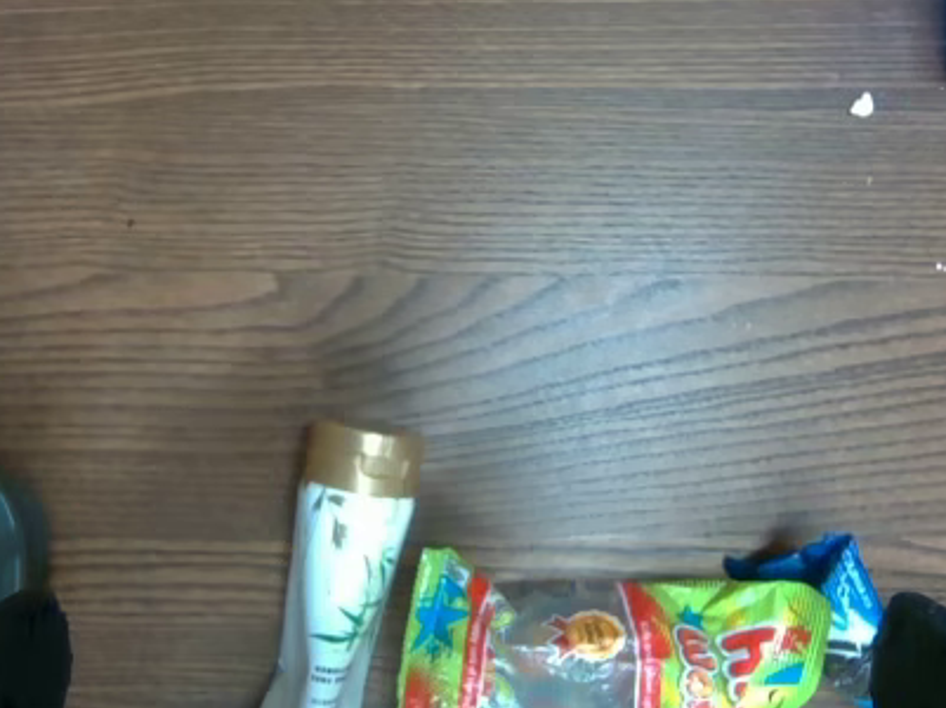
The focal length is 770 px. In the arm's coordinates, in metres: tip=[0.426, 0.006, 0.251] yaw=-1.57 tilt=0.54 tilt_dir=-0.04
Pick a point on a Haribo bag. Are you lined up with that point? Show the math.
Haribo bag: pixel (581, 683)
Going straight down, the gripper lands at: (445, 483)
Error right in the image ≈ 0.055 m
Error up in the image ≈ -0.077 m
Image right, in the arm's axes = (cos(yaw), sin(yaw)) = (cos(-1.57), sin(-1.57)) = (0.001, -1.000)
Image up, in the arm's axes = (-sin(yaw), cos(yaw)) = (1.000, 0.001)
Move = error right × image right + error up × image up = 0.055 × (0.001, -1.000) + (-0.077) × (1.000, 0.001) = (-0.077, -0.055) m
Goal = tip + move = (0.426, 0.006) + (-0.077, -0.055) = (0.349, -0.049) m
Length of the move = √((-0.077)² + (-0.055)²) = 0.095 m
Lined up (within 0.02 m)? 0.095 ≥ 0.02, so no
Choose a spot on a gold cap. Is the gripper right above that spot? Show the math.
Gold cap: pixel (359, 456)
Going straight down, the gripper lands at: (445, 483)
Error right in the image ≈ -0.034 m
Error up in the image ≈ 0.014 m
Image right, in the arm's axes = (cos(yaw), sin(yaw)) = (cos(-1.57), sin(-1.57)) = (0.001, -1.000)
Image up, in the arm's axes = (-sin(yaw), cos(yaw)) = (1.000, 0.001)
Move = error right × image right + error up × image up = -0.034 × (0.001, -1.000) + 0.014 × (1.000, 0.001) = (0.014, 0.034) m
Goal = tip + move = (0.426, 0.006) + (0.014, 0.034) = (0.440, 0.040) m
Length of the move = √(0.014² + 0.034²) = 0.037 m
Lined up (within 0.02 m)? 0.037 ≥ 0.02, so no
